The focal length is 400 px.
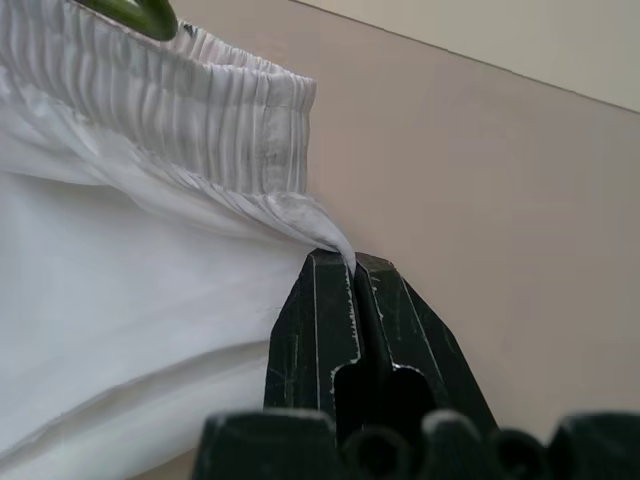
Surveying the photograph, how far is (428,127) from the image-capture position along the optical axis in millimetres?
208

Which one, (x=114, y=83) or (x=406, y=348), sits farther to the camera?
(x=114, y=83)

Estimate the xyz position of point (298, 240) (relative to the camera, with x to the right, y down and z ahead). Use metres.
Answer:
(-0.004, 0.001, 0.089)

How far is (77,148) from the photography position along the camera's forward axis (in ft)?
0.315

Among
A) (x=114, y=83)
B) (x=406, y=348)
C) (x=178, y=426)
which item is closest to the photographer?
(x=406, y=348)

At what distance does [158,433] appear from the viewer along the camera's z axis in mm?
120

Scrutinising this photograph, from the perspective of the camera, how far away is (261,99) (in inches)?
3.33

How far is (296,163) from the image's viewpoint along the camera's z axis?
0.090 meters

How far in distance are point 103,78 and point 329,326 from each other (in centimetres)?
7.1

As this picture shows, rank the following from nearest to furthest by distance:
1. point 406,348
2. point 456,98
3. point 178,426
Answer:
point 406,348
point 178,426
point 456,98

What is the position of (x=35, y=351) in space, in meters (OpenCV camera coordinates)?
(-0.095, 0.039, 0.132)

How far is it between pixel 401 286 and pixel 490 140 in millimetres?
168

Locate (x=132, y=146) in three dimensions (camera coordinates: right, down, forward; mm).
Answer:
(-42, -21, 90)

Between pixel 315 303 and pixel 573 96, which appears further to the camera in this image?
pixel 573 96

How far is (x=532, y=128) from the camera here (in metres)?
0.218

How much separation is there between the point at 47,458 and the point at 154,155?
0.102 meters

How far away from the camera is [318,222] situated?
0.282 feet

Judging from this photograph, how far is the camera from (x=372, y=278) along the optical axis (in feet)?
0.241

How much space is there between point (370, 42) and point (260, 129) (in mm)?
193

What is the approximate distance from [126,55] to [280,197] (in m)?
0.043

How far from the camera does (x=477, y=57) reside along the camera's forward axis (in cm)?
24.8

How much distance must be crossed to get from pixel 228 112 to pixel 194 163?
0.014 m

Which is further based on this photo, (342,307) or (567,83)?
(567,83)
